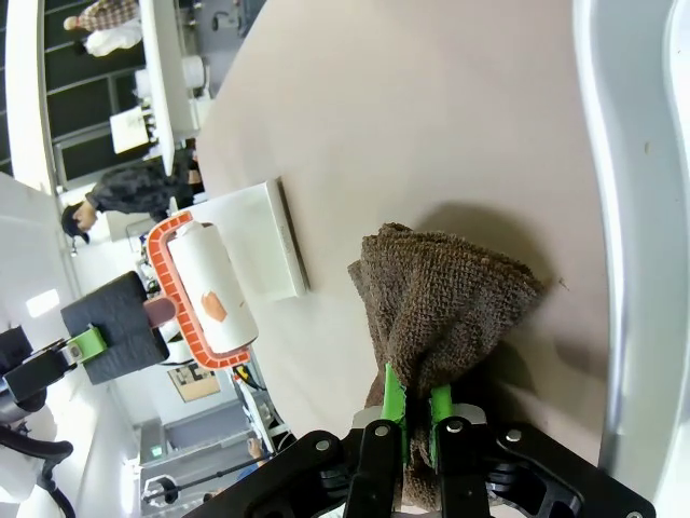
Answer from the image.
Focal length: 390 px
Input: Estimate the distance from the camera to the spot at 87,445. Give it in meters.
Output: Approx. 3.21 m.
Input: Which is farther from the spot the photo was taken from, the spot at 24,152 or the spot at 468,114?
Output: The spot at 24,152.
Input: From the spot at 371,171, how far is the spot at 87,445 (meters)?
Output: Approx. 4.40 m.
